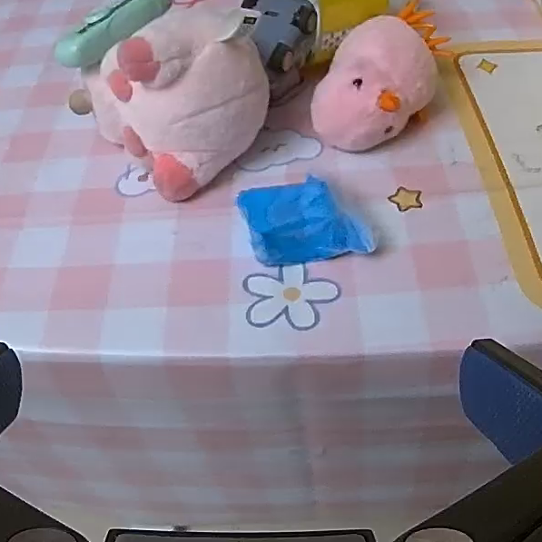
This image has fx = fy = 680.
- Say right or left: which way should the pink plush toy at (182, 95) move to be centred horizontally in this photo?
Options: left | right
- right
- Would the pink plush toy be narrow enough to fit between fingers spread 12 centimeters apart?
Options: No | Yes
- Yes
